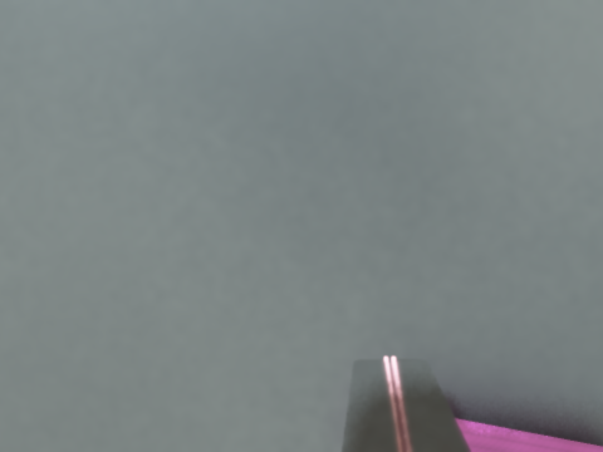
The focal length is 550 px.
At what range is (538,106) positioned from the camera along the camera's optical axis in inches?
4.19

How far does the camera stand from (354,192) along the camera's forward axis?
0.115 meters

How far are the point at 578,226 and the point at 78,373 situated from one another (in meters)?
0.122

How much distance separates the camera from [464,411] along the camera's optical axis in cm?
13.8

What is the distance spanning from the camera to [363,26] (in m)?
0.102

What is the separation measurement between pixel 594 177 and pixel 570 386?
0.184ft

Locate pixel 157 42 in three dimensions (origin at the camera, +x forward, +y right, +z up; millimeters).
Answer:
(104, -27, 34)

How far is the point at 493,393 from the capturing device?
13.6 cm

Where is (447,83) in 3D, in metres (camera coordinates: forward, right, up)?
(0.105, 0.029, 0.028)

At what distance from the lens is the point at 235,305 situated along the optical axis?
127mm

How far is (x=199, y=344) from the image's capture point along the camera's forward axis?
0.433ft

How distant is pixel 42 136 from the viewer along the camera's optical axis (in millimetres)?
113

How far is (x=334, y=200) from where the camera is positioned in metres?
0.116

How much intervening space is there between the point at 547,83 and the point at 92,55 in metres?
0.088

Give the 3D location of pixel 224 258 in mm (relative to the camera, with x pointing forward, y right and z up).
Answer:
(122, -17, -7)
